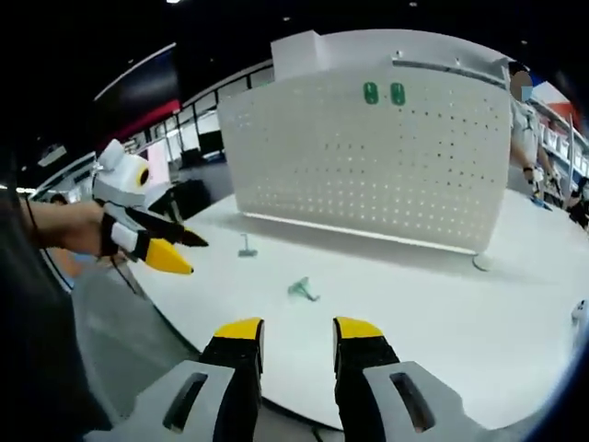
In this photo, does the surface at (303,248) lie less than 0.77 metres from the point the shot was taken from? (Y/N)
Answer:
Y
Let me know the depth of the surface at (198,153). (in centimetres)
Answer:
about 264.3 centimetres
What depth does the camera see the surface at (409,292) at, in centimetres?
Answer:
about 27.8 centimetres
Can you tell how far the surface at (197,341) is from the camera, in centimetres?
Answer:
about 23.7 centimetres
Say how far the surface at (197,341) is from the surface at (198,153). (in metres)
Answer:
about 3.108 metres
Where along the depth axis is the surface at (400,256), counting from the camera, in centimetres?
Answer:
about 36.0 centimetres
